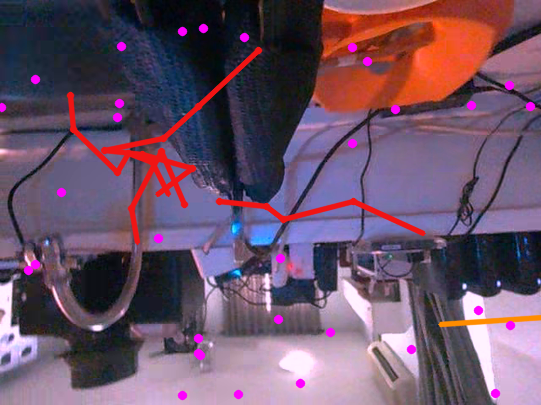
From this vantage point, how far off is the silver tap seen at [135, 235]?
52.7 centimetres
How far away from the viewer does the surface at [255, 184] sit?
8.6 centimetres
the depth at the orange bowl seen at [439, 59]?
39.8 centimetres
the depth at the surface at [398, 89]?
45.1 centimetres
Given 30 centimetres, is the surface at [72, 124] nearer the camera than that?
no
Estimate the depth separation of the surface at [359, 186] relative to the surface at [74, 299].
18.7 centimetres
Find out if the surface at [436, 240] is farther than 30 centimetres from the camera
yes
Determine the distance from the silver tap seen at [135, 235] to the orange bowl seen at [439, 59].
48.4 centimetres
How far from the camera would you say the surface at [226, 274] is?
55.2 centimetres
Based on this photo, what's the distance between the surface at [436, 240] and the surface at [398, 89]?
22.5 centimetres
